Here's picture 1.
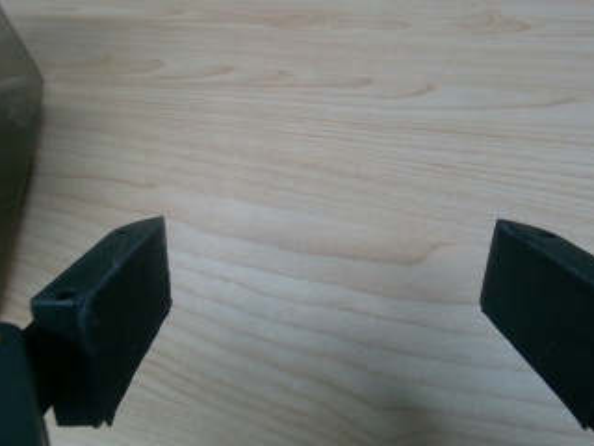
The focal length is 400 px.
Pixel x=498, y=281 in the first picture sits 91 mm from the camera.
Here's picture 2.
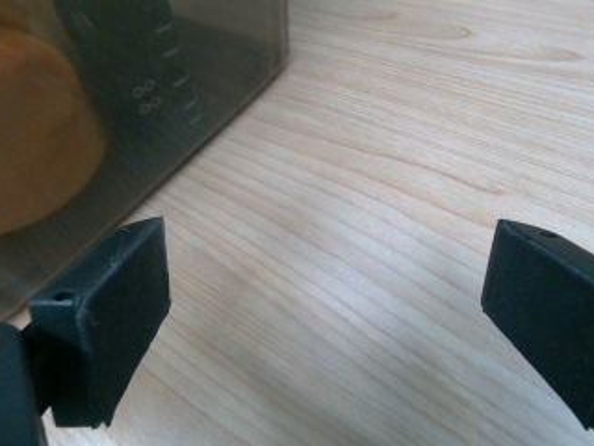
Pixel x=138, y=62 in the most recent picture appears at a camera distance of 132 mm.
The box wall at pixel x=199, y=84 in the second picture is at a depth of 160 mm.
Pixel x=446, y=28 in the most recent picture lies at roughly 212 mm from the camera.
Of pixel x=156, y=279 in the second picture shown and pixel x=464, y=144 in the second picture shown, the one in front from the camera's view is pixel x=156, y=279 in the second picture shown.
